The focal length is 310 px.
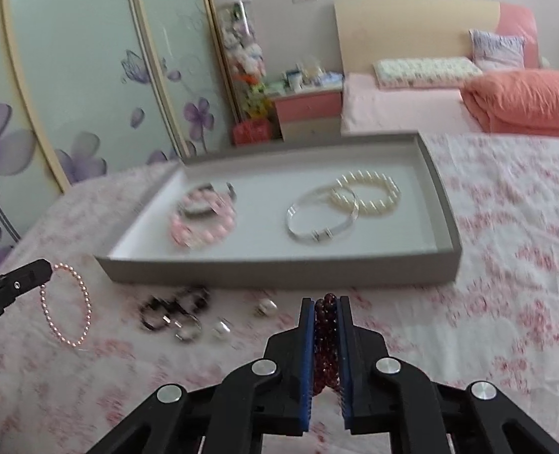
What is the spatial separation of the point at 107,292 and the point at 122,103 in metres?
1.282

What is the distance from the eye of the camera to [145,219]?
0.355 meters

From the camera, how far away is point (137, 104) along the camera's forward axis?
133.4cm

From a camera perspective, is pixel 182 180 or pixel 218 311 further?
pixel 182 180

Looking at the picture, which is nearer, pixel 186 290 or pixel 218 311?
pixel 218 311

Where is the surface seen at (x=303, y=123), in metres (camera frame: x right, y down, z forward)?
(0.145, -0.685, 1.964)

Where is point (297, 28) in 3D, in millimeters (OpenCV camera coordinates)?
(80, -1407, 1867)

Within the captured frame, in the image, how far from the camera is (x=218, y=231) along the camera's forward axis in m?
0.304

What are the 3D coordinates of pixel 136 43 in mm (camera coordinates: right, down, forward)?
(-771, -922, 1255)

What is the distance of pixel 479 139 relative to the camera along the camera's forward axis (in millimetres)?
350

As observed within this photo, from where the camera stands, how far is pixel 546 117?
73.4 centimetres

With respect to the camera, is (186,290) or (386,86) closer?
(186,290)

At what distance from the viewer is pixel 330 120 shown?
6.250 ft

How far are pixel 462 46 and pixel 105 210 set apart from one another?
223.2cm

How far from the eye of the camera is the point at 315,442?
13.8 cm

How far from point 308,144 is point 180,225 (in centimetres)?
18.2

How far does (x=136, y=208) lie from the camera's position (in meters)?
0.346

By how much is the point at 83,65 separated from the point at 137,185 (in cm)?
97.2

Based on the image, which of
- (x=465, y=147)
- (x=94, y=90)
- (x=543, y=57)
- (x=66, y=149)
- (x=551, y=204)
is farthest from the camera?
(x=543, y=57)

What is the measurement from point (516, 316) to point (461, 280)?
5.1 cm

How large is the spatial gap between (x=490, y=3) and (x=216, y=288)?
2.402m

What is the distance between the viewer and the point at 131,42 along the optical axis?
4.004 ft

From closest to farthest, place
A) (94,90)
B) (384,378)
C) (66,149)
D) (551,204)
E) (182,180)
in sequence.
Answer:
(384,378) < (551,204) < (182,180) < (66,149) < (94,90)
